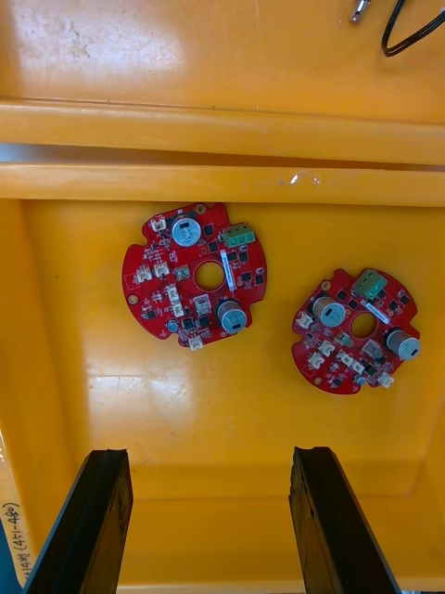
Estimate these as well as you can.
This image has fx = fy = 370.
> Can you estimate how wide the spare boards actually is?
90 mm
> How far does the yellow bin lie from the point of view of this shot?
249 mm
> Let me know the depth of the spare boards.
229 mm
